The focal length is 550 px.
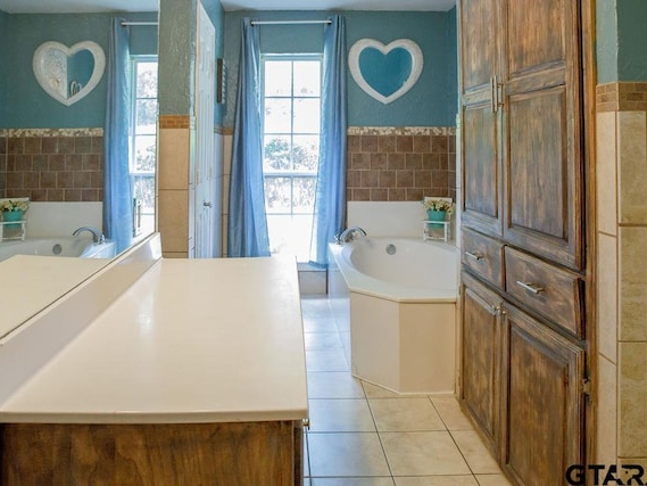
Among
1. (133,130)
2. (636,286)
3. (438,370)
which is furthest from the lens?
(438,370)

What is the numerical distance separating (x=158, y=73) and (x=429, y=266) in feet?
8.81

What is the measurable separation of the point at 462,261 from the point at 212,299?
4.75 ft

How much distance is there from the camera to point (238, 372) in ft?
3.35

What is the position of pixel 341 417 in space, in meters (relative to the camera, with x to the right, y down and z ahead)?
(0.09, 0.83, 2.65)

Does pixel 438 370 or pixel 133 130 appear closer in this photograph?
pixel 133 130

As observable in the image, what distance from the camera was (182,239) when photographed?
3136 millimetres

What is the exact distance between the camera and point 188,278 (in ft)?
6.29

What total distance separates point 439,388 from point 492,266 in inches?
38.4

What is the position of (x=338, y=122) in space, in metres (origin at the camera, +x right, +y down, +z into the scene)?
(0.13, -1.05, 4.83)

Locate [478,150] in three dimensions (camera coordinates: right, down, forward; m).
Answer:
(0.66, -0.39, 2.36)

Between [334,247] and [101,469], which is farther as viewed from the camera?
[334,247]

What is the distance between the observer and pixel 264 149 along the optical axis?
5.07 m

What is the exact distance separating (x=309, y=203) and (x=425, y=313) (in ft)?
8.38

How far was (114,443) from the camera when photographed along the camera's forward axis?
2.90ft

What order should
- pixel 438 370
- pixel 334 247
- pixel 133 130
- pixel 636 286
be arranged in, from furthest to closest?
pixel 334 247
pixel 438 370
pixel 133 130
pixel 636 286

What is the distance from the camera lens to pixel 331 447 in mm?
2348

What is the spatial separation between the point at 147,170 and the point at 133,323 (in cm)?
136

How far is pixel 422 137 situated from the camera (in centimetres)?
495

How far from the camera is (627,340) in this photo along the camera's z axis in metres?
1.37

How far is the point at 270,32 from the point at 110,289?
3.86 meters

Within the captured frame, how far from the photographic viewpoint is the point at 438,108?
4950 mm

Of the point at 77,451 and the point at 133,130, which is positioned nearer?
the point at 77,451
